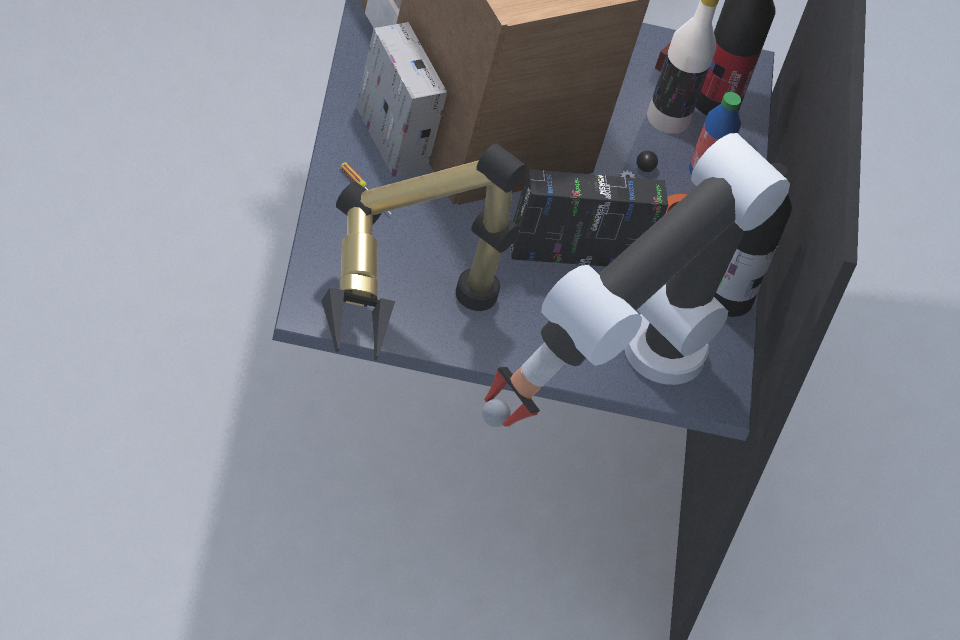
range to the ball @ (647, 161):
4.70 m.
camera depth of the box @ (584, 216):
4.47 m.
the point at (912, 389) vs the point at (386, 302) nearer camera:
The point at (386, 302).
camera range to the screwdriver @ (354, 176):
4.58 m.
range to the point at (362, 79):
4.64 m.
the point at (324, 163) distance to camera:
4.60 m.
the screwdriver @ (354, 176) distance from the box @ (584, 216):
0.40 m.
